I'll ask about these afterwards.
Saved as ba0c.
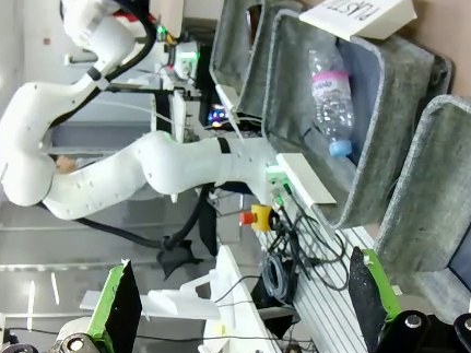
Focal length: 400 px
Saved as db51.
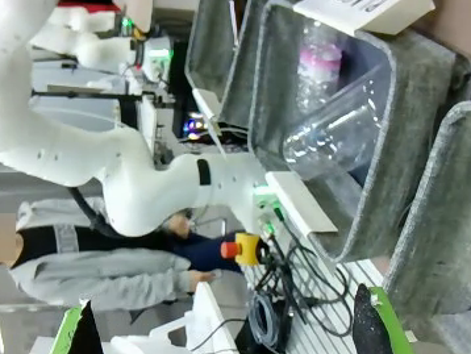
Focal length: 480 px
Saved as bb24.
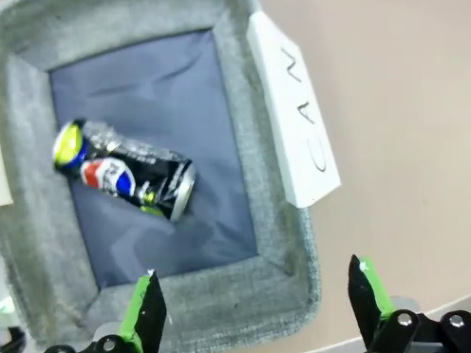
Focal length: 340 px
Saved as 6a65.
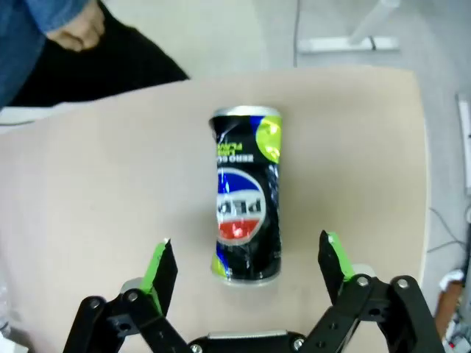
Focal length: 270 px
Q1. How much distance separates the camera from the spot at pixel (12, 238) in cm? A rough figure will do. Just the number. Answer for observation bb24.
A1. 23

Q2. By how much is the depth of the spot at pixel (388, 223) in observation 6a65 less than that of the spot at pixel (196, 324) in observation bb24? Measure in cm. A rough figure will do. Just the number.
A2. 5

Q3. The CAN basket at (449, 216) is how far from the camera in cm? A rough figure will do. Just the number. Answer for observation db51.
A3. 37

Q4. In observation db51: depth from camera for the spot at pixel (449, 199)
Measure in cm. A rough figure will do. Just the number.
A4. 36

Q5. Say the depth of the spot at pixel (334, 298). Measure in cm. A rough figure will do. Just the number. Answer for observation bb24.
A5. 33

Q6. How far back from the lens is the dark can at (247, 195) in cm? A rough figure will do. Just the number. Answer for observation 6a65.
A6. 16

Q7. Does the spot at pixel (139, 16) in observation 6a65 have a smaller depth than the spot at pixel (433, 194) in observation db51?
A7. nope

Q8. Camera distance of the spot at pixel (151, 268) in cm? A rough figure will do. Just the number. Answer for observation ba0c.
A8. 377

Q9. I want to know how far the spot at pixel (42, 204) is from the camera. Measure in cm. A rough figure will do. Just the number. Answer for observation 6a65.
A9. 23

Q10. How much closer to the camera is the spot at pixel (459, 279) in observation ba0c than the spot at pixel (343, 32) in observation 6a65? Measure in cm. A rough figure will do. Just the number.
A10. 60

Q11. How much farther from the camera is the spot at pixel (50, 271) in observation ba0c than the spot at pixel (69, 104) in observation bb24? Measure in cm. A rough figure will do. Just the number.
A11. 313

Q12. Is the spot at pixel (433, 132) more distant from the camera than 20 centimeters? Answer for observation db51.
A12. yep

